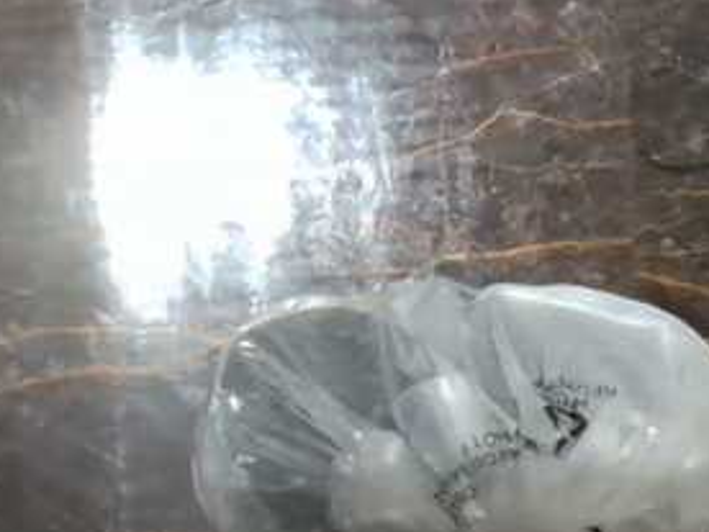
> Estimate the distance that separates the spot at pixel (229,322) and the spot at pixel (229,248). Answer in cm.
About 2.6 cm.
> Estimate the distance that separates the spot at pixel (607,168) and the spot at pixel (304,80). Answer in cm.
About 10.9 cm.
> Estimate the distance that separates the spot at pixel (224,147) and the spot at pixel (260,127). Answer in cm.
About 1.4 cm.
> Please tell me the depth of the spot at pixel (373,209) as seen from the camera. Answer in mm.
About 401 mm.
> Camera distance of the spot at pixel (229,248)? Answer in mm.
About 397 mm.
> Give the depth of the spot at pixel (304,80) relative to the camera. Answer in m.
About 0.402 m.
